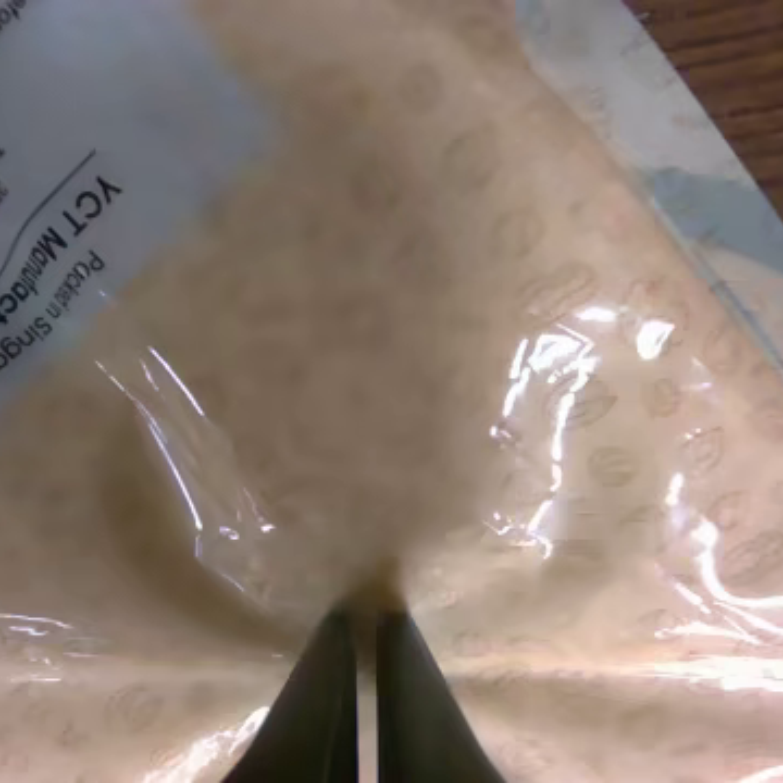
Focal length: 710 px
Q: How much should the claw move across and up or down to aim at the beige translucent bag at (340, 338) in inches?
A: Shift it 0.1in left and 1.5in up.
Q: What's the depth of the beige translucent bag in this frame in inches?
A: I'd estimate 3.6in.
